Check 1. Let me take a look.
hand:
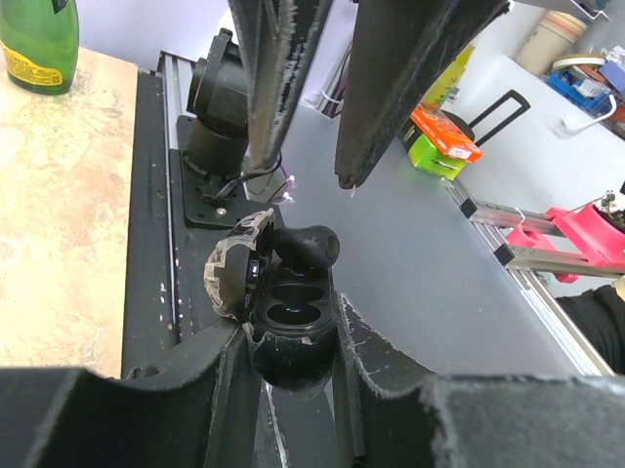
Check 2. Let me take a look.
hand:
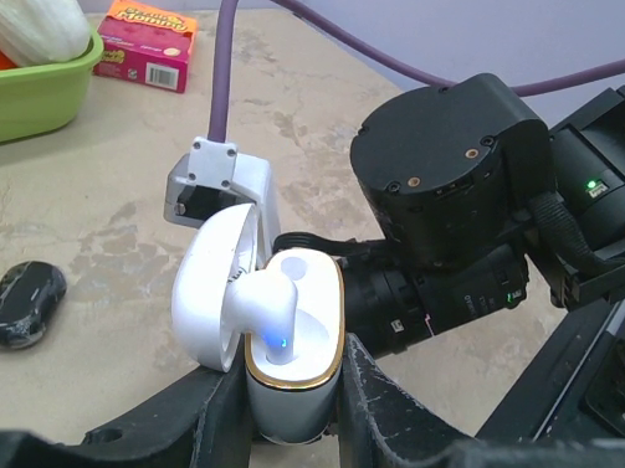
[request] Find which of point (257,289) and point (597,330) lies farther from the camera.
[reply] point (597,330)
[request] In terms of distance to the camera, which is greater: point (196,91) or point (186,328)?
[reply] point (196,91)
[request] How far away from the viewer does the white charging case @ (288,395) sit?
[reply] about 101 mm
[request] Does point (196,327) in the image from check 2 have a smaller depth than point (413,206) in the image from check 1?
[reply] yes
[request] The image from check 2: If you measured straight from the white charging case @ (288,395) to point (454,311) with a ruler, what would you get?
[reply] about 146 mm
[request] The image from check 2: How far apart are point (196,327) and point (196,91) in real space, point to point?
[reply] about 563 mm
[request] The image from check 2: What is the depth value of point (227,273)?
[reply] about 102 mm
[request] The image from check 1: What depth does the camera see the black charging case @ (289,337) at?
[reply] about 96 mm
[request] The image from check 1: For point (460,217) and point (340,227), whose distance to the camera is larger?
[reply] point (460,217)
